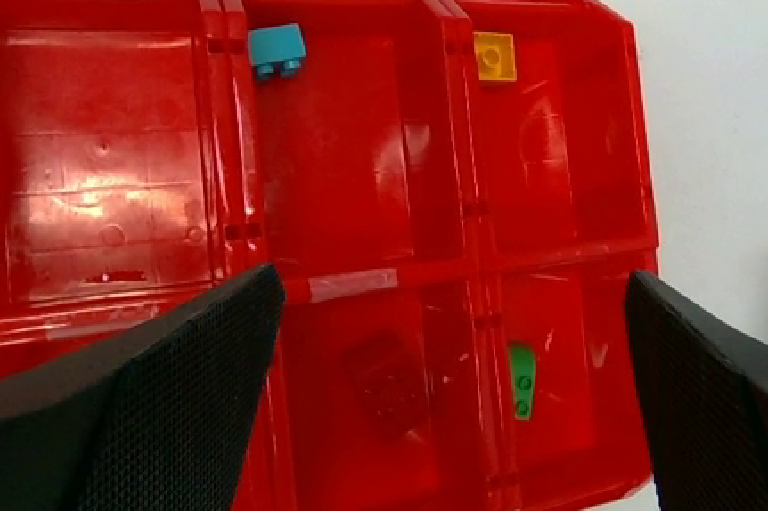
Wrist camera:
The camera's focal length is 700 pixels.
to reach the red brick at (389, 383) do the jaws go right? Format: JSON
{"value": false}

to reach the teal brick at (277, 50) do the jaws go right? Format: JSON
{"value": false}

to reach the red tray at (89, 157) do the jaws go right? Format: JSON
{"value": false}

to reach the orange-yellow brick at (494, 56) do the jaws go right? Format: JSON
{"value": true}

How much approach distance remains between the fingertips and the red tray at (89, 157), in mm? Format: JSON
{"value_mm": 168}

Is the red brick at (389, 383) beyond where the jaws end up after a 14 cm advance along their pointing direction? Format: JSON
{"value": false}

